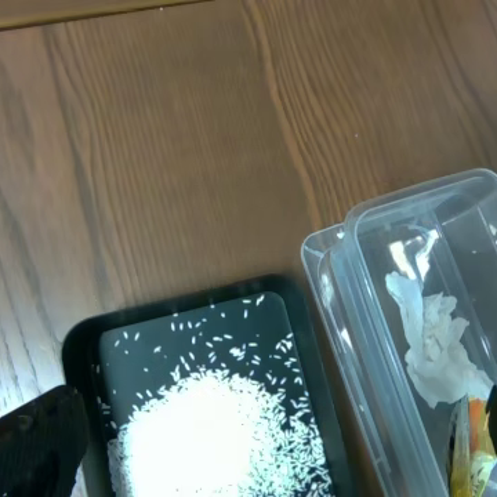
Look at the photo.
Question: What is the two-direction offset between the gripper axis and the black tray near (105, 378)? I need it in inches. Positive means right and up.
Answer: -5.6, -7.0

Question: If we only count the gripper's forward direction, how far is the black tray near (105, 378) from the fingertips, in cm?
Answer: 20.4

